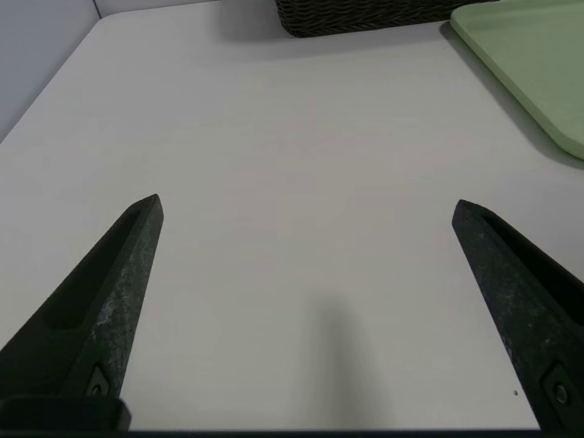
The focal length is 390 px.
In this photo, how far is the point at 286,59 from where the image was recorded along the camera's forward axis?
393 mm

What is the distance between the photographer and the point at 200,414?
0.564ft

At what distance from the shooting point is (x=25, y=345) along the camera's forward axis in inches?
2.63

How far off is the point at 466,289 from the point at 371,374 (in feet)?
0.223

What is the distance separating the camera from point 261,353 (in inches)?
7.44

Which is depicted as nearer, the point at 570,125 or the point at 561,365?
the point at 561,365

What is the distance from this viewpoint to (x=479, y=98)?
322 millimetres

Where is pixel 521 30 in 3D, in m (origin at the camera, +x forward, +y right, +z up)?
(0.388, 0.223, 0.184)

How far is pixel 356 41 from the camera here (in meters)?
0.409

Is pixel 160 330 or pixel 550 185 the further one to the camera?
pixel 550 185

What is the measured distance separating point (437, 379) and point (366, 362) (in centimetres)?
3.1

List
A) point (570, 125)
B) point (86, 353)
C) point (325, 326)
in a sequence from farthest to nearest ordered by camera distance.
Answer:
point (570, 125), point (325, 326), point (86, 353)

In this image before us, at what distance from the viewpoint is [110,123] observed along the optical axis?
0.340 meters

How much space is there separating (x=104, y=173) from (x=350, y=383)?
233 millimetres

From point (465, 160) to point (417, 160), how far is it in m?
0.031

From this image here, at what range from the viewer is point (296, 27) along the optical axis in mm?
417

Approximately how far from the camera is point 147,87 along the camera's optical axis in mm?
380

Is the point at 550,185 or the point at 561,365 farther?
the point at 550,185

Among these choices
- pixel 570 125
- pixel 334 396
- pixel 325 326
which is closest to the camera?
pixel 334 396

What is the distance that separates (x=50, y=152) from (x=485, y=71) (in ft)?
1.250

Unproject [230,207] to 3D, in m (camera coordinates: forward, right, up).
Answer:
(0.258, -0.041, 0.008)

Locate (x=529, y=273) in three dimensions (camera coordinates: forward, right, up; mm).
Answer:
(89, 52, -12)

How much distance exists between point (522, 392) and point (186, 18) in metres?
0.519
